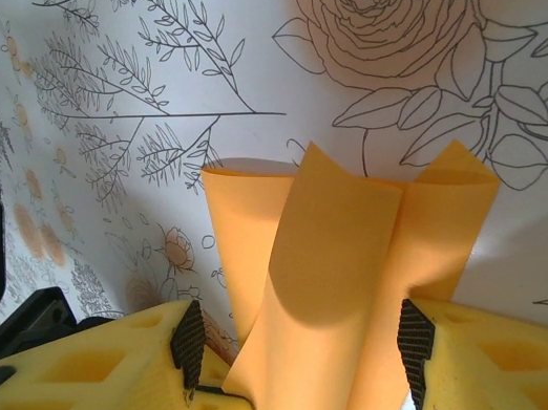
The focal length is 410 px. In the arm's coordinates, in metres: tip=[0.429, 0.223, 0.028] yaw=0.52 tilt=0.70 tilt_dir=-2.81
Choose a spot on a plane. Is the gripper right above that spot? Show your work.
Plane: at (338, 245)
Spot straight below the gripper: (312, 310)
Gap right in the image ≈ 0.004 m
Gap up in the image ≈ 0.016 m
Image right, in the arm's axes = (cos(yaw), sin(yaw)) = (cos(0.52), sin(0.52)) = (0.868, 0.497)
Image up, in the arm's axes = (-sin(yaw), cos(yaw)) = (-0.497, 0.868)
Move = gap right · image right + gap up · image up = 0.004 · (0.868, 0.497) + 0.016 · (-0.497, 0.868) = (-0.004, 0.016) m
New position = tip + move = (0.429, 0.223) + (-0.004, 0.016) = (0.425, 0.239) m
Distance to move = √((-0.004)² + 0.016²) = 0.016 m
Lined up (within 0.02 m)? 0.016 < 0.02, so yes
